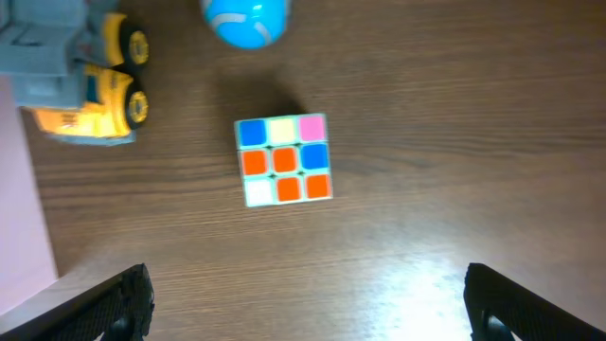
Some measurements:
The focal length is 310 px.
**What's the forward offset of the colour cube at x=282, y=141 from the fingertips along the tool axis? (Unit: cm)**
11.4 centimeters.

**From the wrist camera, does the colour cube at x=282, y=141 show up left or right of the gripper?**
Left.

